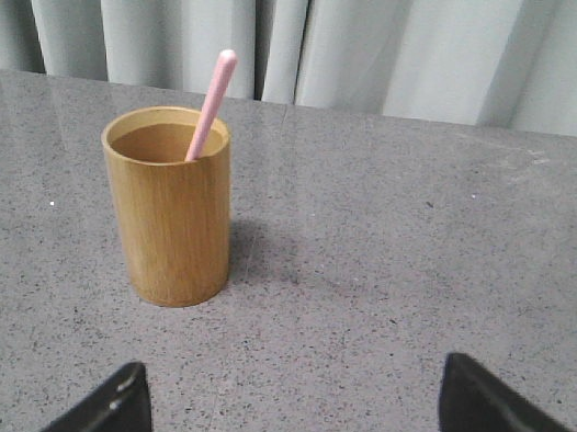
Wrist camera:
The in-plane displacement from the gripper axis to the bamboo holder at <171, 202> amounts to 8.3 cm left and 2.2 cm down.
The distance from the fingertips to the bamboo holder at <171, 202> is 25.1 cm.
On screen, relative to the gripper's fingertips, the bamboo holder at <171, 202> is higher.
